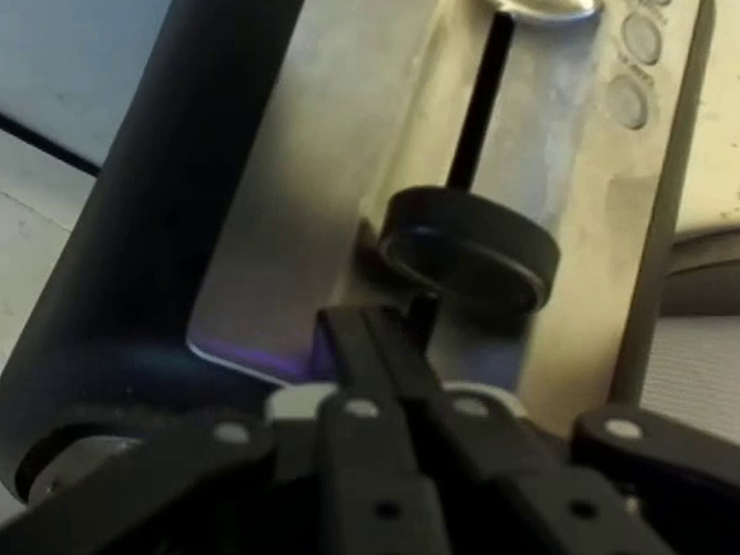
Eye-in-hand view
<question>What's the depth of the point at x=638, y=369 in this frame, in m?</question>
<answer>0.217</answer>
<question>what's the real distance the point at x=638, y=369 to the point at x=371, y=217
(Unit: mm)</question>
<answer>70</answer>
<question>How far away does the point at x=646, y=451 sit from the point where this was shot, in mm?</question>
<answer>123</answer>
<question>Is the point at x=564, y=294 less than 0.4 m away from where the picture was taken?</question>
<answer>yes</answer>
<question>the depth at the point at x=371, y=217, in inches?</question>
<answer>7.5</answer>
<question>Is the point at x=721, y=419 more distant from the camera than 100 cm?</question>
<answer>no</answer>
